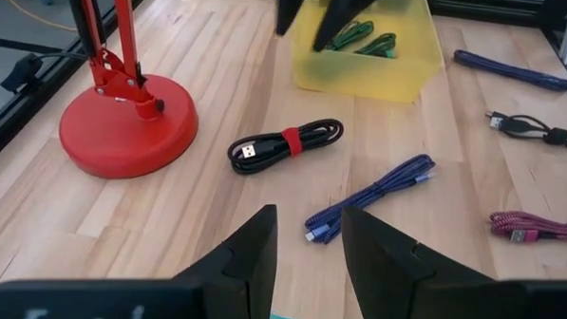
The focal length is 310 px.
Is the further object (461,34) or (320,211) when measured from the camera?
(461,34)

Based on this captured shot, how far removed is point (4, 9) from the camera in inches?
86.31

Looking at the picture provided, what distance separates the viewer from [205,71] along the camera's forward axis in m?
0.443

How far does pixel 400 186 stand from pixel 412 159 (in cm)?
3.9

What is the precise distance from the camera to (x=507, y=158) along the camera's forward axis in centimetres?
37.0

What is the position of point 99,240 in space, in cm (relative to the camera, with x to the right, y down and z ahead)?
(-17.1, 7.6, 28.2)

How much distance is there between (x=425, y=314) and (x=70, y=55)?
50.7 centimetres

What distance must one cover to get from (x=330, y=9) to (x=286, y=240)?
0.665 feet

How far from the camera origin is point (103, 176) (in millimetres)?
319

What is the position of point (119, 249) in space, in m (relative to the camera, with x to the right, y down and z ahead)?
(-0.151, 0.082, 0.278)

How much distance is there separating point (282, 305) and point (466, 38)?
545mm

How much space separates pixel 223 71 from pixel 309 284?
315 mm

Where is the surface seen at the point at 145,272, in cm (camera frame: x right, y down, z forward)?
(-12.1, 10.0, 26.6)

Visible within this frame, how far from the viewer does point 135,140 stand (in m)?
0.324

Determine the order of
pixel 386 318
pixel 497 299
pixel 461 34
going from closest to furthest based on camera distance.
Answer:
pixel 497 299
pixel 386 318
pixel 461 34

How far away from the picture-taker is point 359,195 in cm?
31.4

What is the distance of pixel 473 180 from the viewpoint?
0.346 m

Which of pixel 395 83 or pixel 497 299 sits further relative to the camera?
pixel 395 83

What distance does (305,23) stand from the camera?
532mm

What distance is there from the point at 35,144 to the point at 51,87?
0.093 metres

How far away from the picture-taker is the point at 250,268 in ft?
0.203

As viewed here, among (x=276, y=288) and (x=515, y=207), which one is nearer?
(x=276, y=288)

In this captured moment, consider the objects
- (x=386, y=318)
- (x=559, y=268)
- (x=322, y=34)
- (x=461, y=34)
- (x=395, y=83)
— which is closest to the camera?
(x=386, y=318)
